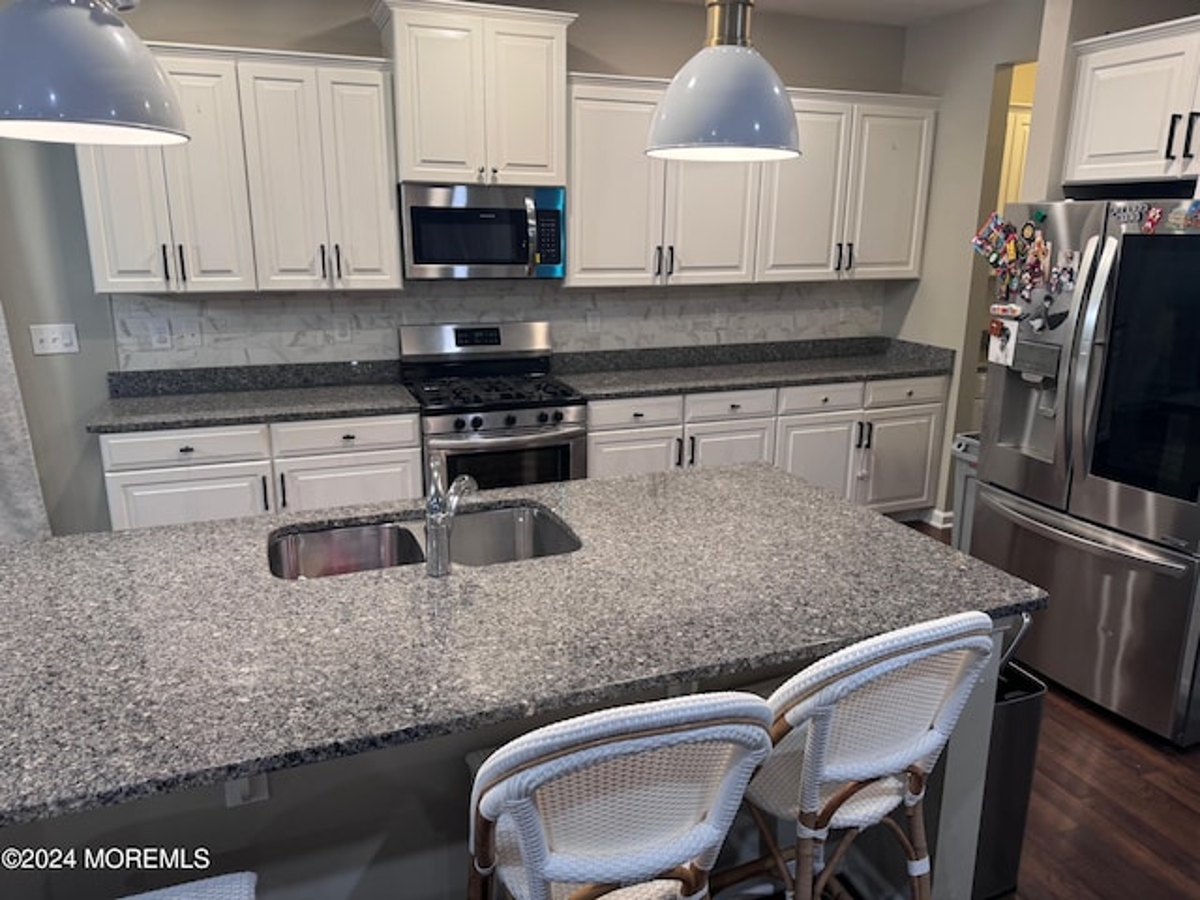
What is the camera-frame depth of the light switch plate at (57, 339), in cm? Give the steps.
Edge pixels: (30, 338), (78, 338)
Real size across the view ~ 19.6 cm
Size in pixels = 78 - 30 = 48 px
Focal length ~ 830 px
Distance = focal length * real size / size in pixels = 830 * 19.6 / 48 = 338.9 cm
